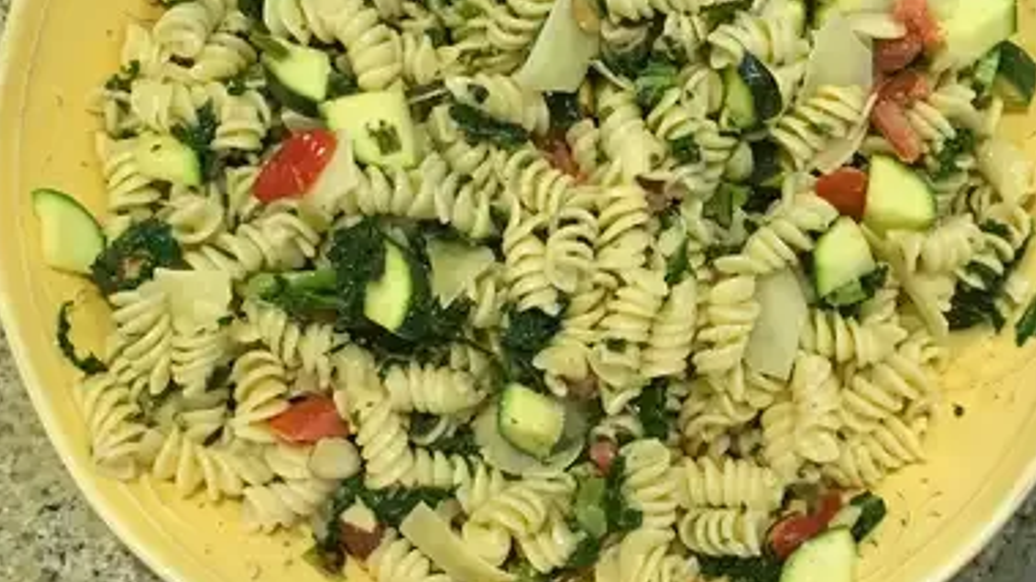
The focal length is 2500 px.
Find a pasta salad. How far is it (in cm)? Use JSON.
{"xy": [550, 176], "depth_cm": 78.8}
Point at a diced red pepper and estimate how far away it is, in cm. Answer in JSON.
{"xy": [296, 165], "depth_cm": 78.3}
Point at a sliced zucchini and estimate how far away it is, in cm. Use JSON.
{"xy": [375, 127], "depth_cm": 78.3}
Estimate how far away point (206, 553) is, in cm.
77.2
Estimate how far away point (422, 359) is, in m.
0.782
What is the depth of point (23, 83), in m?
0.789
